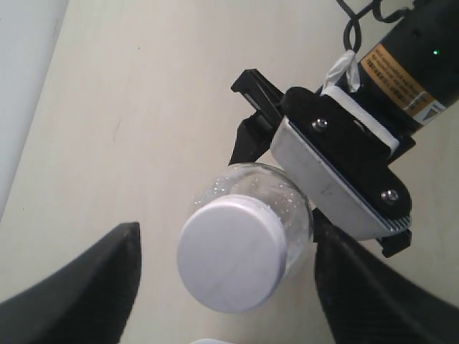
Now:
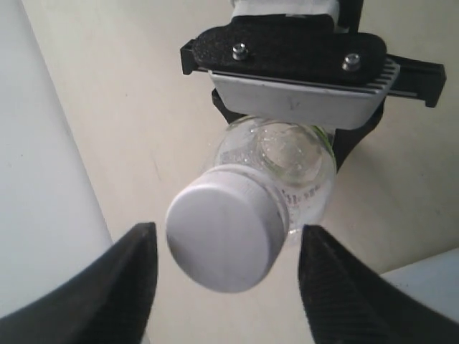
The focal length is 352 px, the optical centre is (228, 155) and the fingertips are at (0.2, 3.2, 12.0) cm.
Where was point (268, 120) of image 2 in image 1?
[291, 183]
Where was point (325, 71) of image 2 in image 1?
[367, 187]
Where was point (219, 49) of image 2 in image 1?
[306, 110]
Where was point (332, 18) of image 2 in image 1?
[390, 152]
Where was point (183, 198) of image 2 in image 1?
[217, 210]
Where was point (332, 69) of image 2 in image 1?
[373, 190]
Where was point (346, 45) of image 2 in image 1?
[390, 181]
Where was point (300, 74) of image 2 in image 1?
[349, 176]
